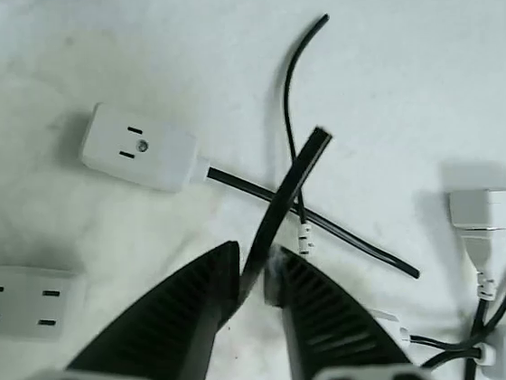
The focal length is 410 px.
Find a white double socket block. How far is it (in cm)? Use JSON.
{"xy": [22, 299], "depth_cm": 18.0}
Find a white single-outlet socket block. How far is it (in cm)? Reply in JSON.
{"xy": [140, 150], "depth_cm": 19.5}
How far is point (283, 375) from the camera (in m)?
0.212
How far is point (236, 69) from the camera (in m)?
0.234
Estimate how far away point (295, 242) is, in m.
0.224
